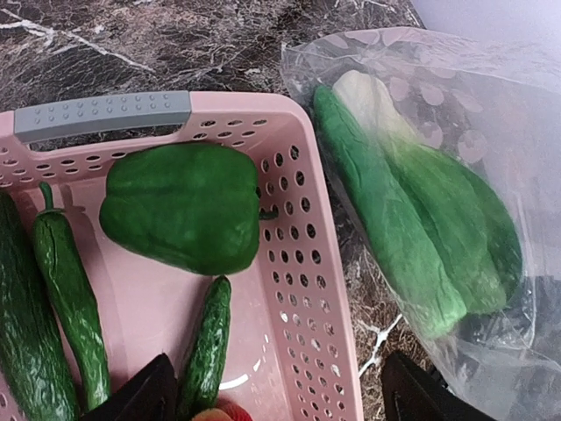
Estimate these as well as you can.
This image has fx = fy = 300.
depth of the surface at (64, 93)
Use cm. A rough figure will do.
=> I'd say 16 cm.
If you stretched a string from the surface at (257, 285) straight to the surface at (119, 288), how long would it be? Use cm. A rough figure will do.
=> Just about 10 cm.
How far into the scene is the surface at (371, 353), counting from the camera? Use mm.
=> It's roughly 274 mm from the lens.
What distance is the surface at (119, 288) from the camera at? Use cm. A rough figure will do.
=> Close to 17 cm.
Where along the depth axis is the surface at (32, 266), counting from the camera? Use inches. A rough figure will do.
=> Its depth is about 5 in.
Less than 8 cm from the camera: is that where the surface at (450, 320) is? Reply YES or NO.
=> NO
